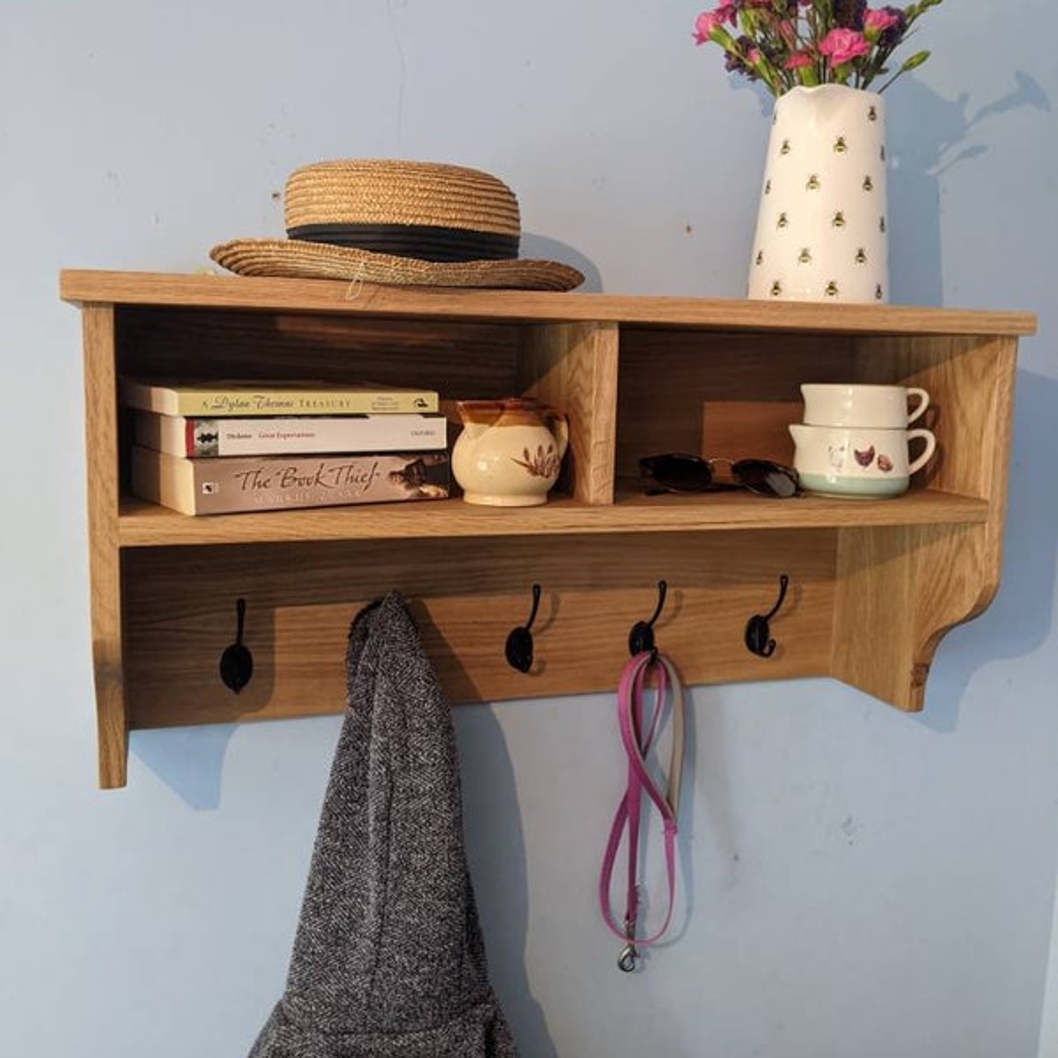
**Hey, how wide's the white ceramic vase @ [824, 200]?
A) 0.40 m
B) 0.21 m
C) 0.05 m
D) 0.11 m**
D

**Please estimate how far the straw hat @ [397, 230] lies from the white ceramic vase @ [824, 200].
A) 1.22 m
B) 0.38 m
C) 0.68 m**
B

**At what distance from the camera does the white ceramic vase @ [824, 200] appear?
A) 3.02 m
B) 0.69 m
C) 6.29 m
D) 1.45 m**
D

